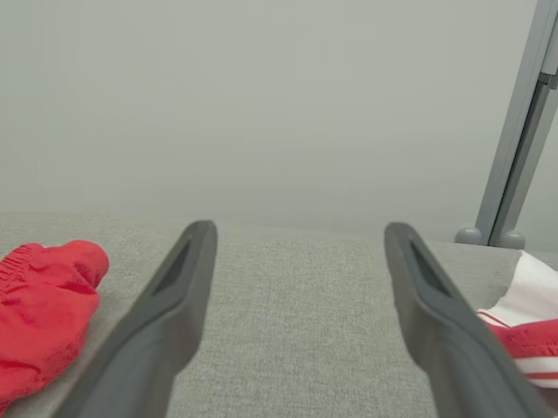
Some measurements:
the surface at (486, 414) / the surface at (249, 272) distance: 28.8cm
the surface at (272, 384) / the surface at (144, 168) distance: 54.6cm
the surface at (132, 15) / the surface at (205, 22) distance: 10.3cm
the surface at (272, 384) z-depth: 24.1cm
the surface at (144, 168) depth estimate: 72.0cm
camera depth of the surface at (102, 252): 28.1cm
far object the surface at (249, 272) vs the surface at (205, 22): the surface at (205, 22)
